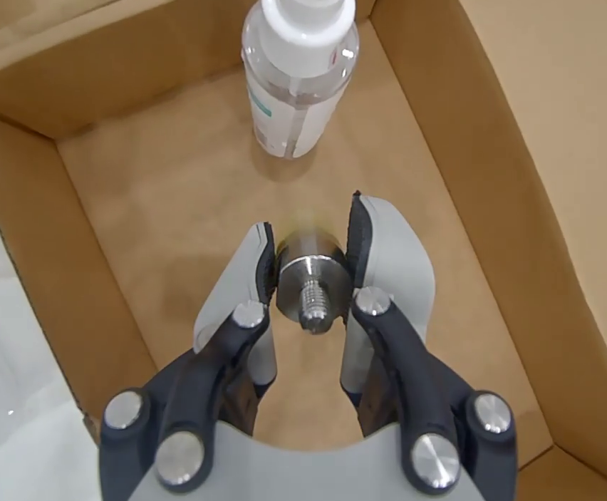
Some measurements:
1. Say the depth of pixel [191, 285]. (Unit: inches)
7.9 inches.
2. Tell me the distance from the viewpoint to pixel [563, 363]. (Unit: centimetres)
It's 18.5 centimetres away.
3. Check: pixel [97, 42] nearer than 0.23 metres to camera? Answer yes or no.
yes
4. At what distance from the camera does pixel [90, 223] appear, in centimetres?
19.5 centimetres from the camera.
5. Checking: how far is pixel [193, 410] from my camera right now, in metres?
I'd say 0.068 metres.
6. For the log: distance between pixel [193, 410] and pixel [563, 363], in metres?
Around 0.208 metres, point to point.
